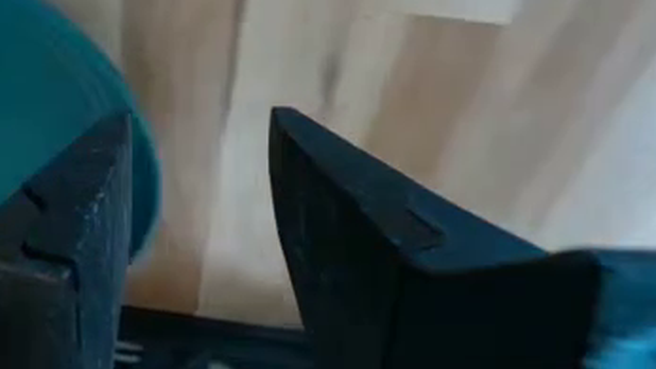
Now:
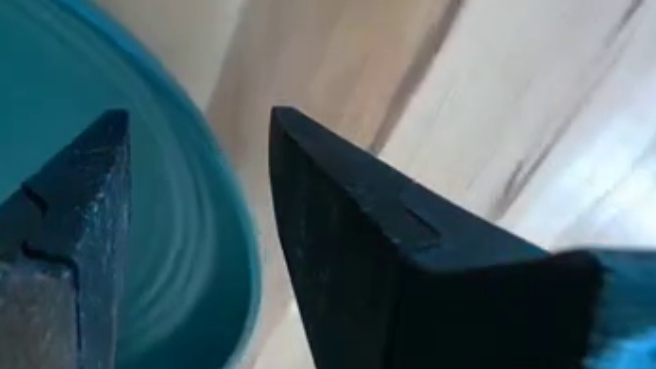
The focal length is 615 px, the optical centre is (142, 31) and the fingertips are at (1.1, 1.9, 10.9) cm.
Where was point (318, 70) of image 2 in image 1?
[179, 16]
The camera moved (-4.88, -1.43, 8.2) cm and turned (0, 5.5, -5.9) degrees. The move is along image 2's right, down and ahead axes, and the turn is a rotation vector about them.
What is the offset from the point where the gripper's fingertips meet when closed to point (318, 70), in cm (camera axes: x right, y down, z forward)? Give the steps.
Match in image 1: (179, 16)
Lens distortion: small
With the camera's turn undone = (179, 16) rotated by (0, -5.5, 5.9) degrees = (121, 17)
Parallax in x = 121 - 318 = -197 px
Pixels from centre = 121 - 142 = -21 px
Depth = (focal length * move right - pixels from centre * move ahead) / parallax = (615 * (-4.88) - (-21) * 8.2) / (-197) = (-3001.2 - (-172.2)) / (-197) = -2829 / (-197) = 14.4 cm
Right of the camera = (x - centre x) * depth / focal length = (318 - 142) * 14.4 / 615 = 4.1 cm
Down from the camera = (y - centre y) * depth / focal length = (70 - 31) * 14.4 / 615 = 0.9 cm
Offset = (right, down, depth) - fingertips = (4.1, 0.9, 14.4) - (1.1, 1.9, 10.9) = (3.0, -1.0, 3.5) cm
Between the fingers? no
